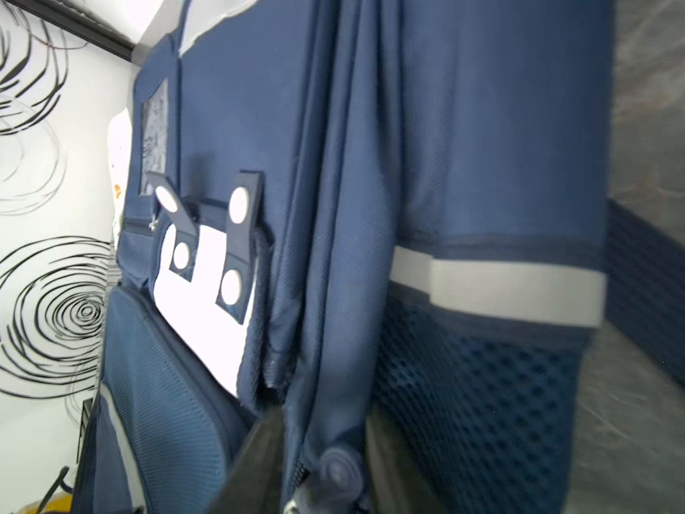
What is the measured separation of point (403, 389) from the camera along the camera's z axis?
0.274 ft

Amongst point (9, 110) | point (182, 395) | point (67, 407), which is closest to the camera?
point (182, 395)

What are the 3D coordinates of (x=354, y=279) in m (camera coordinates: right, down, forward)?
(0.003, 0.006, 0.082)

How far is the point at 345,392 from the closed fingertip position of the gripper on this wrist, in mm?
18

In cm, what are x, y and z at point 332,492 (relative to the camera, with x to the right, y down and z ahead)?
(-0.3, 6.2, 8.1)

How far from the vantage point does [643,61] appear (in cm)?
9.3

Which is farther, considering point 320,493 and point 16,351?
point 16,351

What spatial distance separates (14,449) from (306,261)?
0.834 meters

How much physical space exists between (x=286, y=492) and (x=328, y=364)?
0.039m

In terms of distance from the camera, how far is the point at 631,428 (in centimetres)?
8.8

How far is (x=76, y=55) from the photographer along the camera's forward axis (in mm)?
550

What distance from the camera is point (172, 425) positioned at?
0.451 feet

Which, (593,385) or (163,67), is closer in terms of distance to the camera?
(593,385)

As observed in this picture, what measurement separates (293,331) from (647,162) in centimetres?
11.9

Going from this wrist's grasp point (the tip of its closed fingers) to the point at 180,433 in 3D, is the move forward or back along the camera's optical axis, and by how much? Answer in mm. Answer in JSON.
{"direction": "forward", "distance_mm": 36}

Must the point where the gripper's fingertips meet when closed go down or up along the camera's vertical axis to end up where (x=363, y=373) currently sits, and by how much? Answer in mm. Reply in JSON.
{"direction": "up", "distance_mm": 19}

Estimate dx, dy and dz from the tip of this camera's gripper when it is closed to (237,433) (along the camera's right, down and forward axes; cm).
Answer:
(-3.4, 1.5, 1.6)

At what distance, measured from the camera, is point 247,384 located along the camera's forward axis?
10.3 cm

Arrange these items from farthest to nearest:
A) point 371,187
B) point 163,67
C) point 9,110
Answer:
1. point 9,110
2. point 163,67
3. point 371,187

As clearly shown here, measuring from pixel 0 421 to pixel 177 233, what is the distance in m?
0.717

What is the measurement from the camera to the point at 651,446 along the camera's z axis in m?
0.086

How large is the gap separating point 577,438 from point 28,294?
0.807m

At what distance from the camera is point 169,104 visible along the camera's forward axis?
17.4 cm

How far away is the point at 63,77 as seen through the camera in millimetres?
537

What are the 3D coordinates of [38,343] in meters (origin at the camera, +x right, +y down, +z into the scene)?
(-0.609, 0.162, 0.532)

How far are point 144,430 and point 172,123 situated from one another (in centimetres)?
17.8

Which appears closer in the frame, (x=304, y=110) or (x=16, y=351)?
(x=304, y=110)
